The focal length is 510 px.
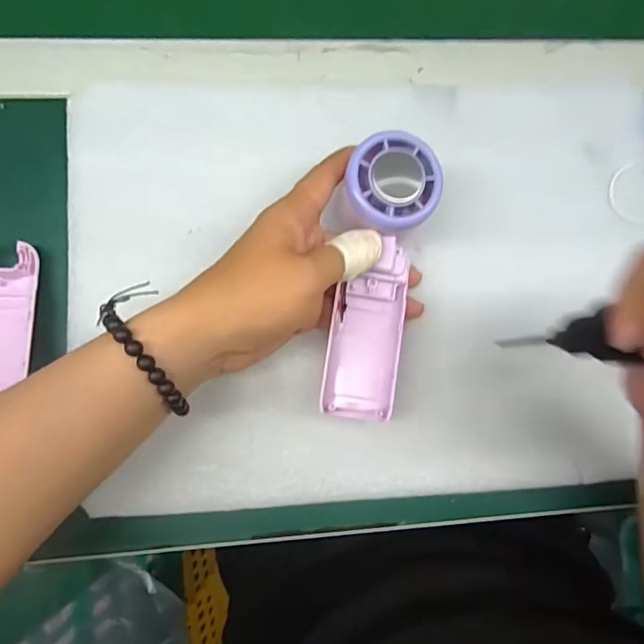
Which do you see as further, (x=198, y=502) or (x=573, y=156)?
(x=573, y=156)

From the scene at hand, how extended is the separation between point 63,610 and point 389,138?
0.367 meters

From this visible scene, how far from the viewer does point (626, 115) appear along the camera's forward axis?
35.8cm

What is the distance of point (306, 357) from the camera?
326 mm

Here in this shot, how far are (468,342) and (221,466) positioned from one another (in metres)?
0.178

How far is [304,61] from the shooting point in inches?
14.48

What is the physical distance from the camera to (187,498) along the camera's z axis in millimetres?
319

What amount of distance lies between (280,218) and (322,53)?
162 millimetres

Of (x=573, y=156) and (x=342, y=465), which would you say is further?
(x=573, y=156)

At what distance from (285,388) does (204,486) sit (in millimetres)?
80

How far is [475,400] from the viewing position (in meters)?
0.324

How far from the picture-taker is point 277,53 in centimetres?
37.0

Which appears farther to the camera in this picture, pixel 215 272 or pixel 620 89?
pixel 620 89

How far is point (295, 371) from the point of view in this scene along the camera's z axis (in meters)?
0.325

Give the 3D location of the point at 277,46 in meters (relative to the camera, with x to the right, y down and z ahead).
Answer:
(-0.030, -0.192, 0.372)

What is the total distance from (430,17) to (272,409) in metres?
1.123

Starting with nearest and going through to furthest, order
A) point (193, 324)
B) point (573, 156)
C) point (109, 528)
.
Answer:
point (193, 324), point (109, 528), point (573, 156)

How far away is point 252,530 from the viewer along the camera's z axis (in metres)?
0.328

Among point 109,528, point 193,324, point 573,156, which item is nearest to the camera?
point 193,324

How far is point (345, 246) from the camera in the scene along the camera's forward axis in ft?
0.926

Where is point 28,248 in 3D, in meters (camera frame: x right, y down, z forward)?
(-0.183, -0.045, 0.336)

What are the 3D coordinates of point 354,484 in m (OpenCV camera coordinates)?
(0.022, 0.105, 0.318)

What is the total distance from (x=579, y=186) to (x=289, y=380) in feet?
0.797
